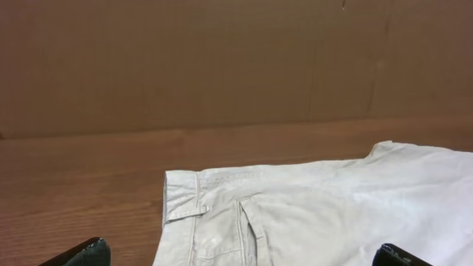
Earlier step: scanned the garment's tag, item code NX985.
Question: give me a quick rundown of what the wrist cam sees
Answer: A white garment with visible seams is laid out on a brown surface, running off the right and bottom of the frame. A plain brown panel stands behind it. Dark gripper tips poke in at the lower left and lower right.

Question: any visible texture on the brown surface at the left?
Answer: It has a streaky wood-grain look.

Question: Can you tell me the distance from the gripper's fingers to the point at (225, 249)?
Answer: I'd put it at 206 mm.

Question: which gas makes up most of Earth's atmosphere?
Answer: Nitrogen

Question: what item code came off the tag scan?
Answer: NX985

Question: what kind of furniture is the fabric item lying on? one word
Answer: Table

